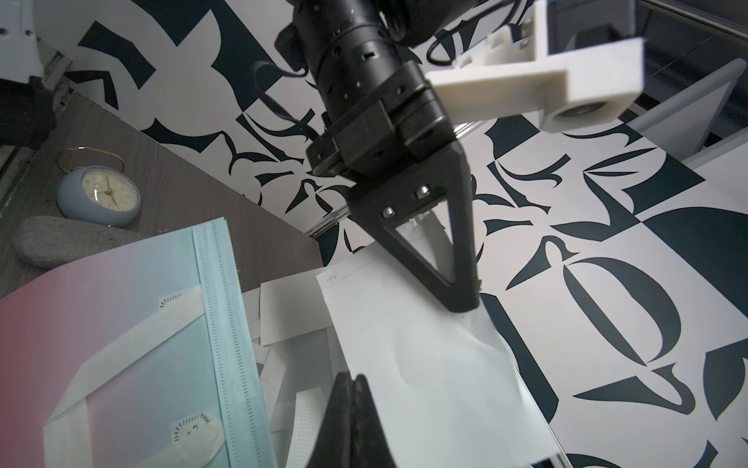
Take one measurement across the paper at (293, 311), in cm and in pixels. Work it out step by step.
Real size ≈ 8.4 cm
Opposite edges: (284, 277), (299, 334)
Apparent size = √((299 − 284)² + (334 − 277)²) = 59 px
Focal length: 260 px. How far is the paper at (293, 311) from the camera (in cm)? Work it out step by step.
Depth = focal length × real size / apparent size = 260 × 8.4 / 59 = 37.0 cm
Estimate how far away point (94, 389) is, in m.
0.199
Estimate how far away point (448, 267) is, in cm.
14.0
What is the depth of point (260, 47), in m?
0.556
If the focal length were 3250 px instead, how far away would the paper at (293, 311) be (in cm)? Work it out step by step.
Depth = focal length × real size / apparent size = 3250 × 8.4 / 59 = 462.7 cm
